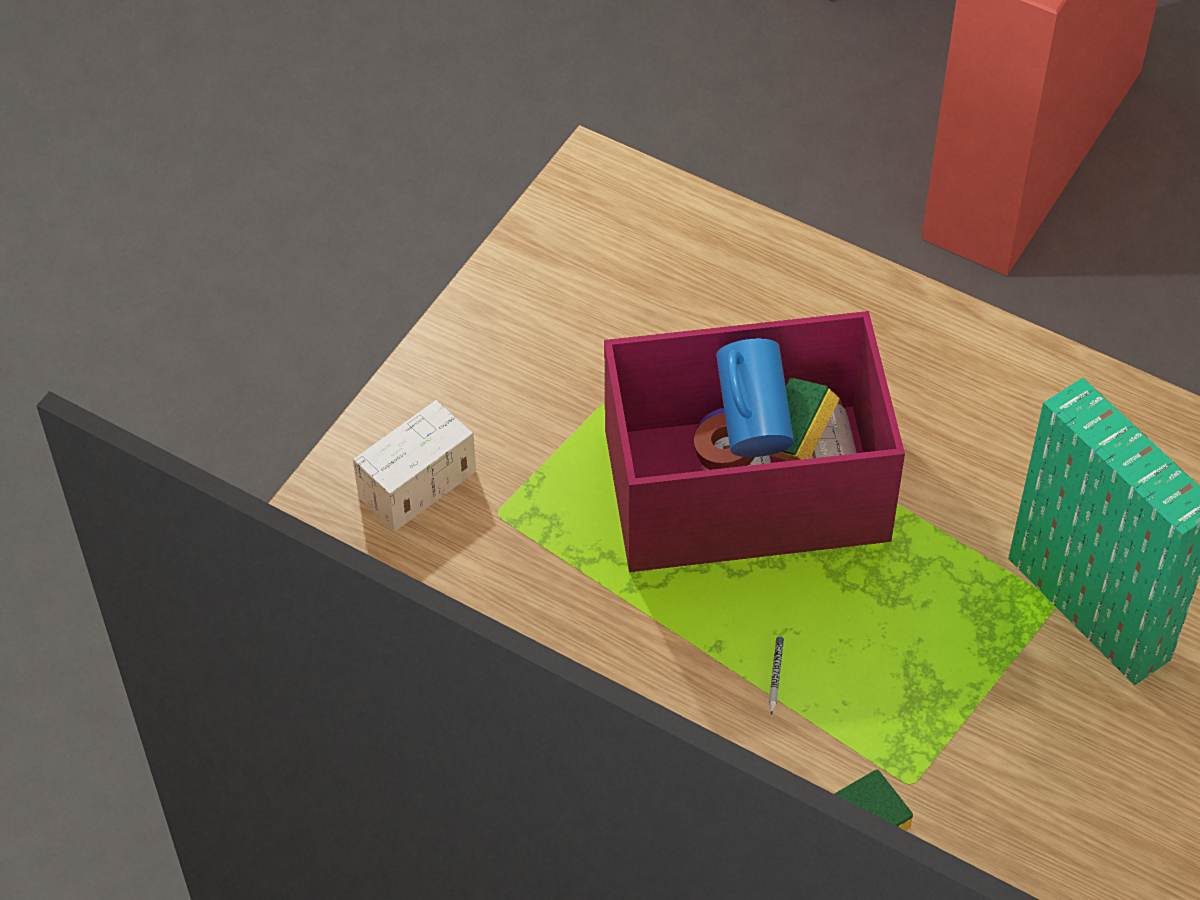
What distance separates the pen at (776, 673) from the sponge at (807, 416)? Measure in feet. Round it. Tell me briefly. Just about 1 foot.
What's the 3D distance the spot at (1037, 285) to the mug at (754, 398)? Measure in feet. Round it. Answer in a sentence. I get 5 feet.
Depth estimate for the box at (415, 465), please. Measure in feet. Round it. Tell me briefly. Around 9 feet.
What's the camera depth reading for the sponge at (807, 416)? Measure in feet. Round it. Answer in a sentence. The depth is 9 feet.
